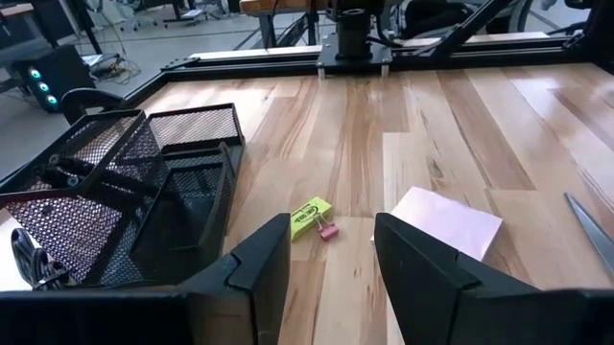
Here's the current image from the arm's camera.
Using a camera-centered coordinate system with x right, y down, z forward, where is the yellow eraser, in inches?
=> (-0.2, 1.5, 10.5)
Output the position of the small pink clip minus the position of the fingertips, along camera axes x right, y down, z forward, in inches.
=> (0.3, 1.1, 5.9)
